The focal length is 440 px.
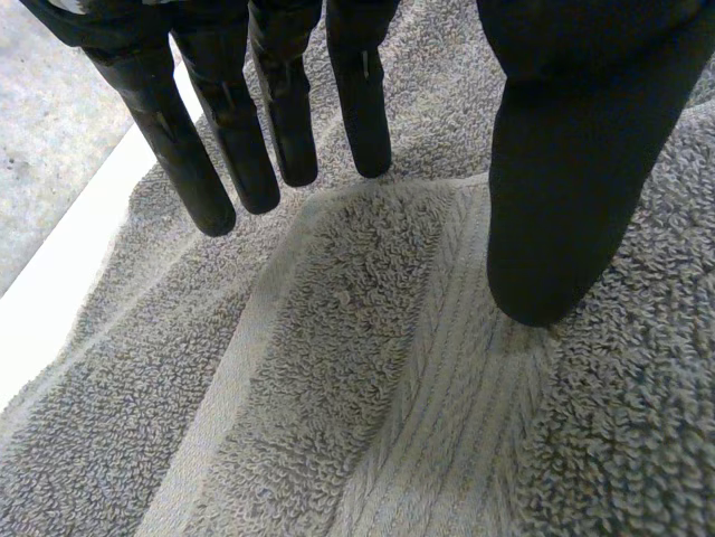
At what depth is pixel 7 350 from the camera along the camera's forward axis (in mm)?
389

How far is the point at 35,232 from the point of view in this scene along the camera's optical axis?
1.732ft

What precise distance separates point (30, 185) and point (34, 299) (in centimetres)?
18.3

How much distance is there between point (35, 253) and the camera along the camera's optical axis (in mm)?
523

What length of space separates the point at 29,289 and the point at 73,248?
6.2cm

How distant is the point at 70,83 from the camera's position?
59.0cm

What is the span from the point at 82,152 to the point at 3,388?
0.363 m

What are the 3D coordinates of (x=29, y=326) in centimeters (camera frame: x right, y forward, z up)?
(-30.1, 39.7, -4.9)

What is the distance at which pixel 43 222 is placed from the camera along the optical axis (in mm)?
536

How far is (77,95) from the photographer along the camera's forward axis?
0.596 m

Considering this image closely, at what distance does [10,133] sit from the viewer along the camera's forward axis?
1.714ft

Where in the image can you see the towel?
[369,382]

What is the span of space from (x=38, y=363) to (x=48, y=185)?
30.9 cm

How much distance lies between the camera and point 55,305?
0.394 meters

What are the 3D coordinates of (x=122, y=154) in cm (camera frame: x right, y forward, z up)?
(-31.8, 58.7, 15.8)
